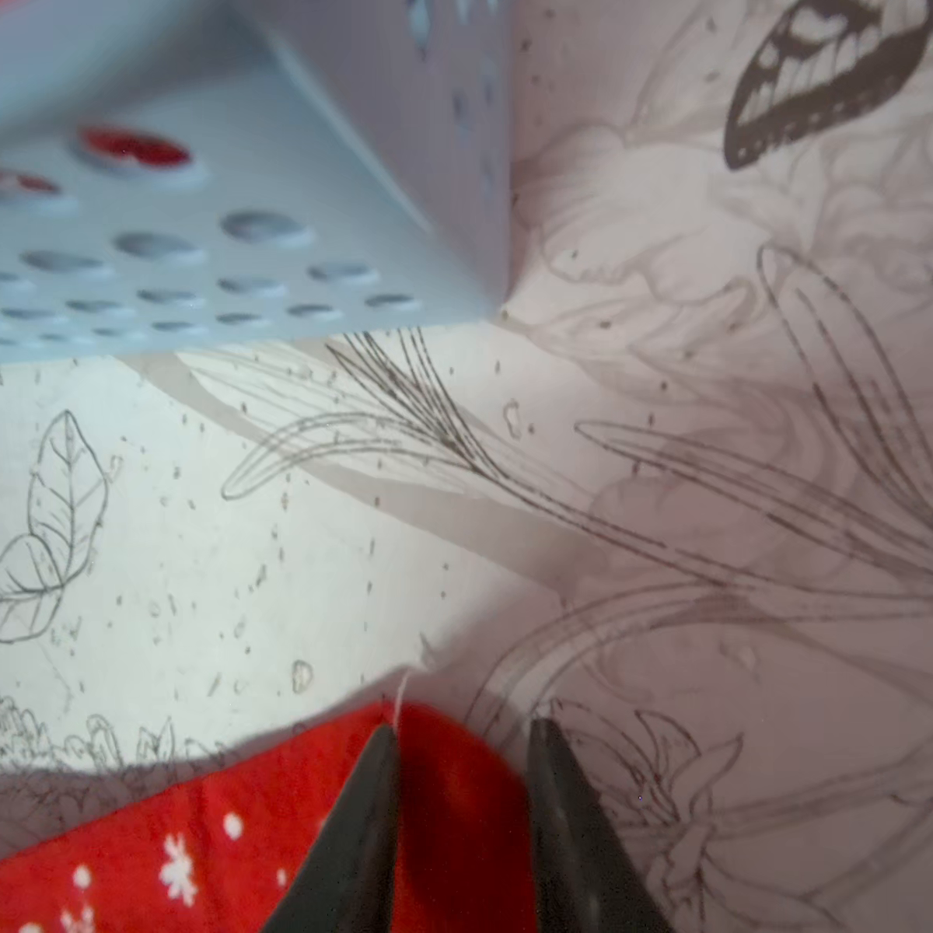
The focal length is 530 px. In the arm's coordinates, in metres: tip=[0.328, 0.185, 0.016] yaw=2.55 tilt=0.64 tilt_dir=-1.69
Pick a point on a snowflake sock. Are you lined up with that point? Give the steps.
Snowflake sock: pixel (193, 860)
Spot straight below the gripper: (473, 747)
Error right in the picture ~ -0.062 m
Error up in the picture ~ -0.028 m
Picture right, in the arm's axes = (cos(yaw), sin(yaw)) = (cos(2.55), sin(2.55)) = (-0.830, 0.558)
Picture up, in the arm's axes = (-sin(yaw), cos(yaw)) = (-0.558, -0.830)
Move = error right * picture right + error up * picture up = -0.062 * (-0.830, 0.558) + (-0.028) * (-0.558, -0.830) = (0.067, -0.011) m
New position = tip + move = (0.328, 0.185) + (0.067, -0.011) = (0.395, 0.174) m
Length of the move = sqrt(0.067**2 + (-0.011)**2) = 0.068 m
Lined up (within 0.02 m)? 0.068 >= 0.02, so no
